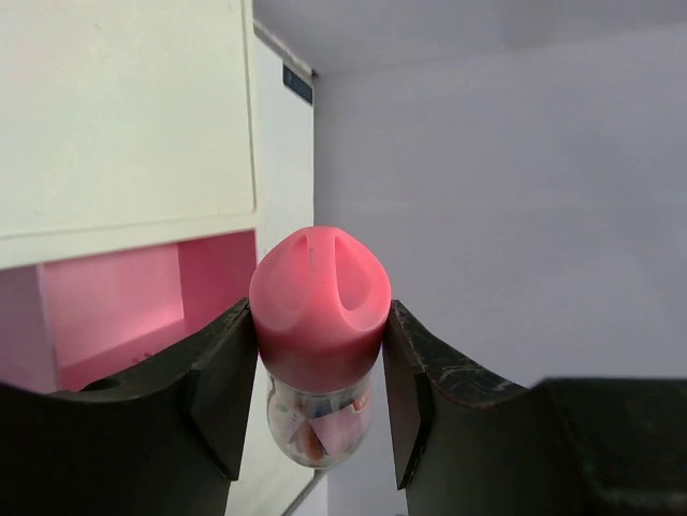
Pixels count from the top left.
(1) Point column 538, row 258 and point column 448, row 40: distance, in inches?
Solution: Estimated: 14.4 in.
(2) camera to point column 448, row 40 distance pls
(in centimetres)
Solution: Somewhere near 63.8 cm.
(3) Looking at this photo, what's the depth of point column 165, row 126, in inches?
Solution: That's 8.0 in.
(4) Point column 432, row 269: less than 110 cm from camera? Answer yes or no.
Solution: yes
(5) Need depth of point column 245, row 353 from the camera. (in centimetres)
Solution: Roughly 12.1 cm.
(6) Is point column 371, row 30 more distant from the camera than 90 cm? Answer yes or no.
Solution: no
